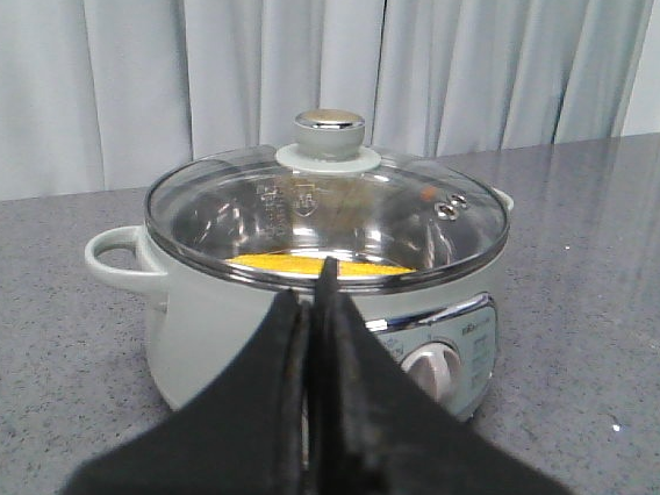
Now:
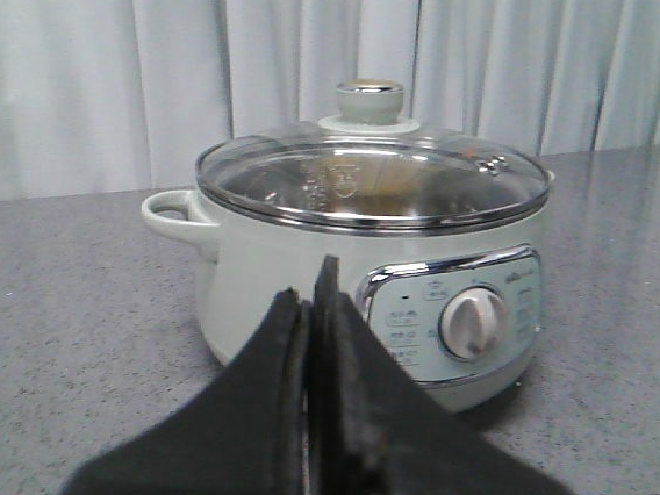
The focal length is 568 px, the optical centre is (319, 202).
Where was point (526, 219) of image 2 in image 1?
[485, 267]
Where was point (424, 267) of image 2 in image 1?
[383, 325]
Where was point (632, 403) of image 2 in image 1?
[583, 436]
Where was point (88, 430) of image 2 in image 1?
[32, 486]
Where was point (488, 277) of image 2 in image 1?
[444, 331]
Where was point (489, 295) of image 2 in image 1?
[445, 350]
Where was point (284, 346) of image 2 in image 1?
on the gripper
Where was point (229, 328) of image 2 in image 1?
[178, 378]
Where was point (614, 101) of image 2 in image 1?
[573, 96]
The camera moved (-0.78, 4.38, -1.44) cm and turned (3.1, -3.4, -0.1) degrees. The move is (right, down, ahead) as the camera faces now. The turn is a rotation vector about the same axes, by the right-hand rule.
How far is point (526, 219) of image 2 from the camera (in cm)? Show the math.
In image 1: (485, 267)
Lens distortion: small
Without the rotation = (485, 267) rotated by (-3.1, 3.4, 0.1) degrees = (524, 300)
Disparity in y = 300 − 219 = 81 px
Pixels from centre = 300 − 202 = 98 px
Depth = (focal length × move down − pixels from centre × move ahead) / disparity = (568 × 4.38 − 98 × (-1.44)) / 81 = (2487.84 − (-141.12)) / 81 = 2628.96 / 81 = 32.5 cm
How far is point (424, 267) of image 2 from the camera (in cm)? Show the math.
In image 1: (383, 325)
Lens distortion: small
Without the rotation = (383, 325) rotated by (-3.1, 3.4, 0.1) degrees = (418, 359)
Disparity in y = 359 − 267 = 92 px
Pixels from centre = 359 − 202 = 157 px
Depth = (focal length × move down − pixels from centre × move ahead) / disparity = (568 × 4.38 − 157 × (-1.44)) / 92 = (2487.84 − (-226.08)) / 92 = 2713.92 / 92 = 29.5 cm
